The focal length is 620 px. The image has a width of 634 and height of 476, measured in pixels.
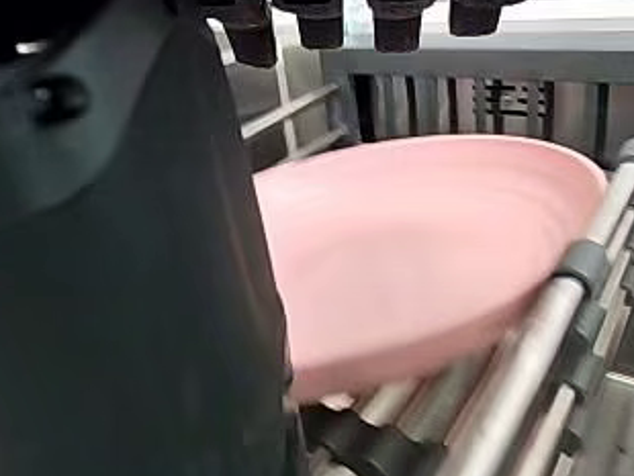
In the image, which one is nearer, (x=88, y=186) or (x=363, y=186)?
(x=88, y=186)

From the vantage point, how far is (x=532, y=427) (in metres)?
0.14

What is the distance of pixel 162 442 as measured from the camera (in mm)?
66

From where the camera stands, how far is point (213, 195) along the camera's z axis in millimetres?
65

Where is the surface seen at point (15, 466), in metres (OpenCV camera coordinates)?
(-0.028, 0.021, 0.063)

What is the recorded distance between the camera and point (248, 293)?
7.2cm

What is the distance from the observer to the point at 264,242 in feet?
0.26

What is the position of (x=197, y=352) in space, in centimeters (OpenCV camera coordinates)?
(-1.2, 1.1, 6.6)

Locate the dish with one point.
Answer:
(446, 233)

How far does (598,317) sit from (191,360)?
0.443 feet

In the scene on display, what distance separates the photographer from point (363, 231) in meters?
0.28

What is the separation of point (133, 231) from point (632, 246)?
8.83 inches

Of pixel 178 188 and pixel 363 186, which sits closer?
pixel 178 188

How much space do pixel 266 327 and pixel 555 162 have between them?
218 mm

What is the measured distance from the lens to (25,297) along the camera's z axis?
54 millimetres

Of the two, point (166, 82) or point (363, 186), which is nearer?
point (166, 82)

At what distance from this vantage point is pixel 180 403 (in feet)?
0.22

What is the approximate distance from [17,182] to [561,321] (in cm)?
13.1
